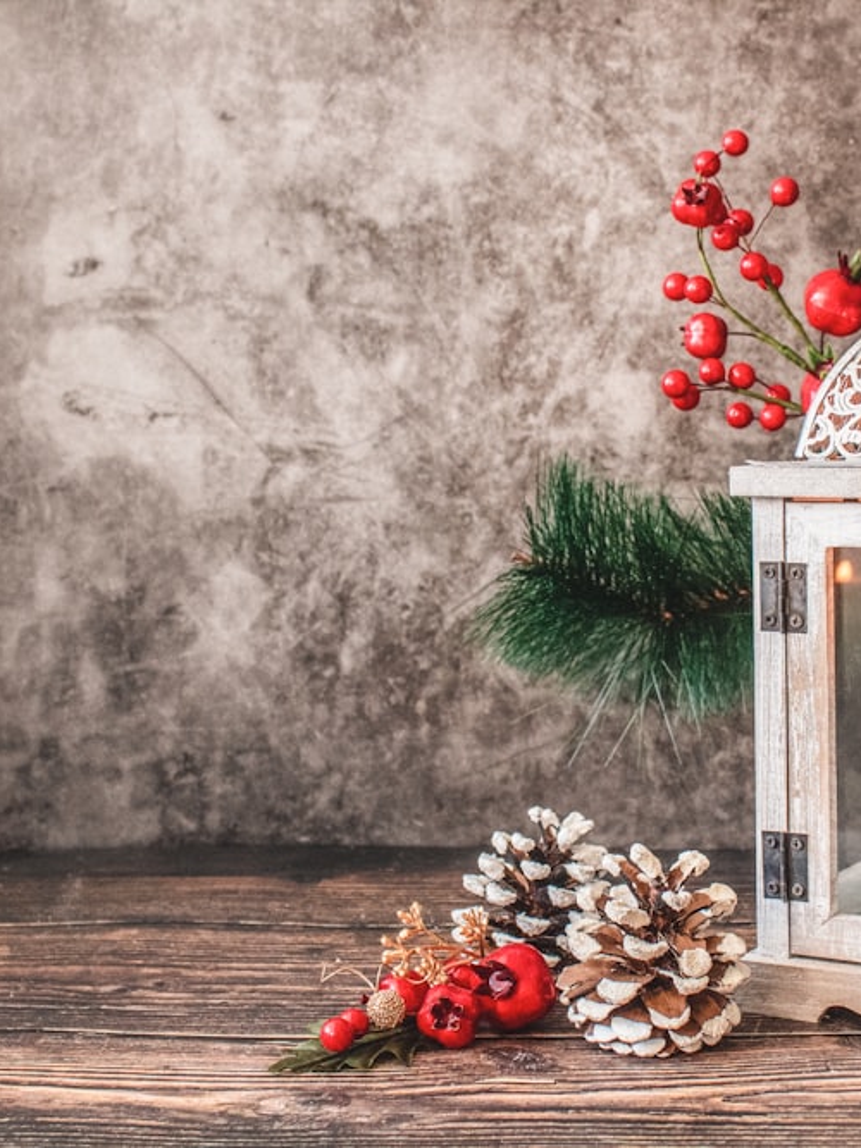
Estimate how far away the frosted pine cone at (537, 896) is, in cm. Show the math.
Edge pixels: (542, 806), (499, 944)
True span ≈ 11.0 cm
Span in the image = √((542 − 499)² + (944 − 806)²) = 145 px
Focal length ≈ 1550 px
Depth = focal length × true span ÷ span in the image = 1550 × 11.0 ÷ 145 = 117.6 cm
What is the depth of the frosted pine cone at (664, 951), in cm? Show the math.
Edge pixels: (642, 844), (642, 1057)
True span ≈ 14.4 cm
Span in the image = 1057 − 844 = 213 px
Depth = focal length × true span ÷ span in the image = 1550 × 14.4 ÷ 213 = 104.8 cm
